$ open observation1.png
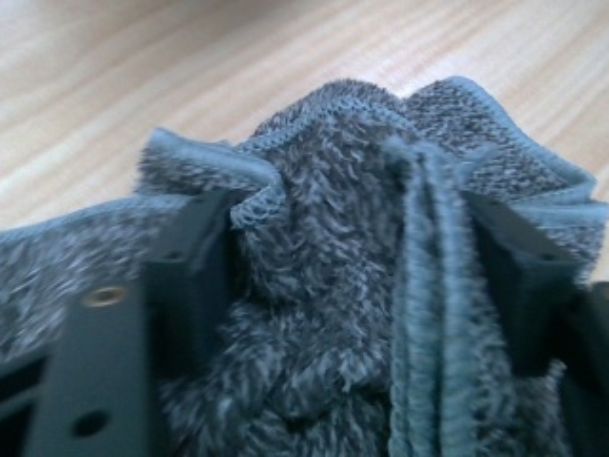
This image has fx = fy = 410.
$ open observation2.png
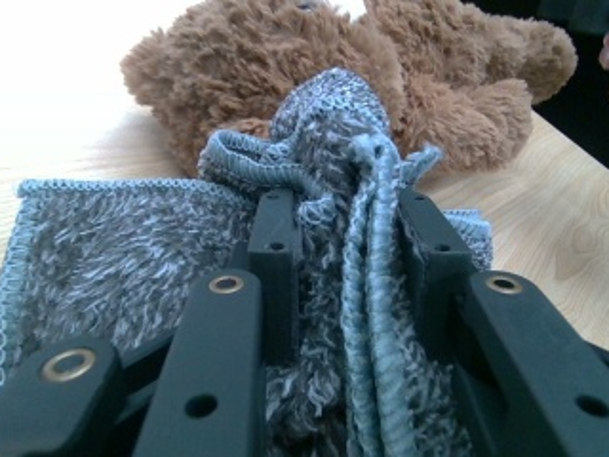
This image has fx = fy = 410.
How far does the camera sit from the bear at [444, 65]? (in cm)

27.6 centimeters.

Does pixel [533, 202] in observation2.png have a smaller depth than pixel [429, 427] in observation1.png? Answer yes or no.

No.

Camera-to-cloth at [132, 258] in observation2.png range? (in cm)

11.1 centimeters.

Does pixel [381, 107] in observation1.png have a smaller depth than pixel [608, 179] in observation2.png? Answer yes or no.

Yes.

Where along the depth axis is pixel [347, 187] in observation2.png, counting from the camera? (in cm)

10.5 centimeters.

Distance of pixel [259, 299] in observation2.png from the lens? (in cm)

7.3 centimeters.

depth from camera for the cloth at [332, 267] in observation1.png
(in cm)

9.3 centimeters.

